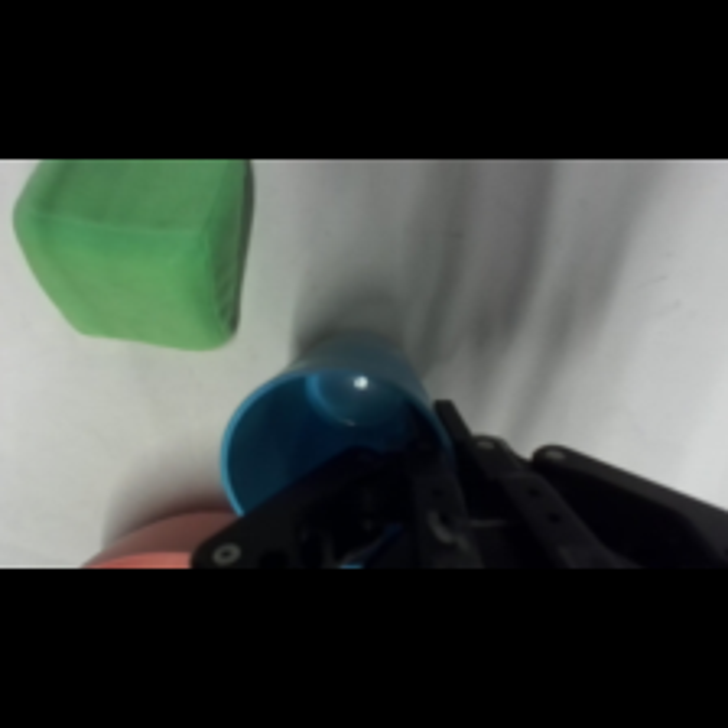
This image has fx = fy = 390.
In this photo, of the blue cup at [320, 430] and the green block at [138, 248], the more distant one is the blue cup.
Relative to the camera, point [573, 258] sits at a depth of 19.2 cm.
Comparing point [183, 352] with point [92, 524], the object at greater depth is point [92, 524].
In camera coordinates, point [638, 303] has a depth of 19.9 cm.
